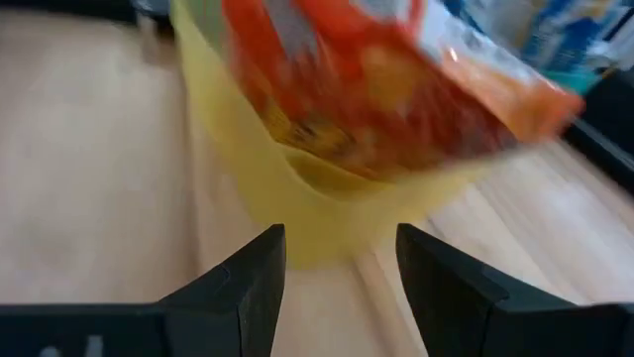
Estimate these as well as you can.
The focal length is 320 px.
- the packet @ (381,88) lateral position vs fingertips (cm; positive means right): 1.2
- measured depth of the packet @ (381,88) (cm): 10.7
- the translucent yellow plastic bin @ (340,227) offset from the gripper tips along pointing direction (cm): 6.9
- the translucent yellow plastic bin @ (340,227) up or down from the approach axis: down
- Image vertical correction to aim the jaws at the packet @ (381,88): up
